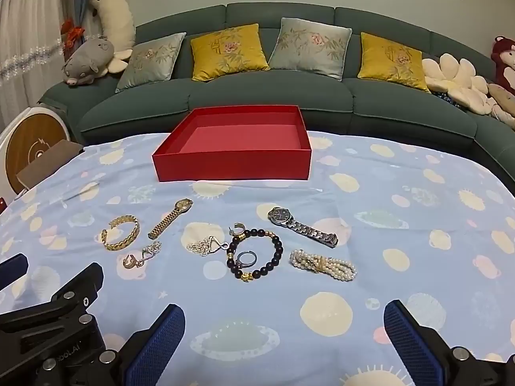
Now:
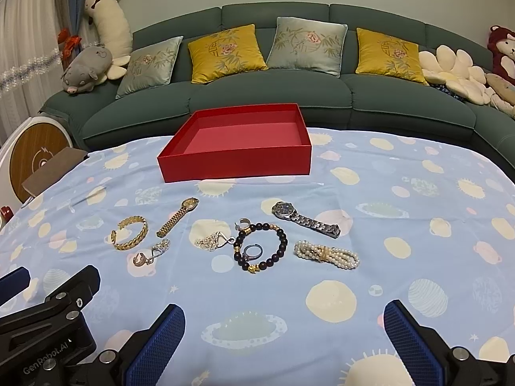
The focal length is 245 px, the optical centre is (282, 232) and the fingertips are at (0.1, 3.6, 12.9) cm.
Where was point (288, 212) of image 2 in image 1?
[285, 218]
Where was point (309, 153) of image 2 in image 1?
[308, 158]
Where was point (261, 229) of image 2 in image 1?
[256, 236]
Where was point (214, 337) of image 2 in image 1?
[203, 347]
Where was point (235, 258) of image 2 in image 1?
[228, 265]
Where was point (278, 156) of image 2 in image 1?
[277, 159]
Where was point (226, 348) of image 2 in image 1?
[216, 359]
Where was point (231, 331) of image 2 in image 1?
[221, 341]
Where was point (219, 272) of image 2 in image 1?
[211, 278]
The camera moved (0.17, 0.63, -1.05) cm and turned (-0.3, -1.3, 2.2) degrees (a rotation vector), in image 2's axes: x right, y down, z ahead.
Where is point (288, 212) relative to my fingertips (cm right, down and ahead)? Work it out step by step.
In image 1: (285, 218)
Lens distortion: small
With the camera's turn undone = (285, 218) rotated by (0.3, 1.3, -2.2) degrees = (290, 216)
Parallax in y = 216 - 212 = 4 px, too small to triangulate
Estimated depth ≈ 30.5 cm
Right of the camera = (x - centre x) * depth / focal length = (288 - 282) * 30.5 / 245 = 0.7 cm
Down from the camera = (y - centre y) * depth / focal length = (212 - 232) * 30.5 / 245 = -2.5 cm
Offset = (right, down, depth) - fingertips = (0.7, -2.5, 30.5) - (0.1, 3.6, 12.9) = (0.6, -6.1, 17.6) cm
Is that point where the fingertips would close? no
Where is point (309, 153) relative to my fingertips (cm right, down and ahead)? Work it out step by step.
In image 1: (308, 158)
Lens distortion: small
With the camera's turn undone = (308, 158) rotated by (0.3, 1.3, -2.2) degrees = (311, 155)
Parallax in x = 311 - 309 = 2 px, too small to triangulate
Estimated depth ≈ 34.6 cm
Right of the camera ≈ 4.0 cm
Down from the camera ≈ -11.5 cm
Offset = (right, down, depth) - fingertips = (4.0, -11.5, 34.6) - (0.1, 3.6, 12.9) = (3.9, -15.1, 21.7) cm
Is that point where the fingertips would close? no
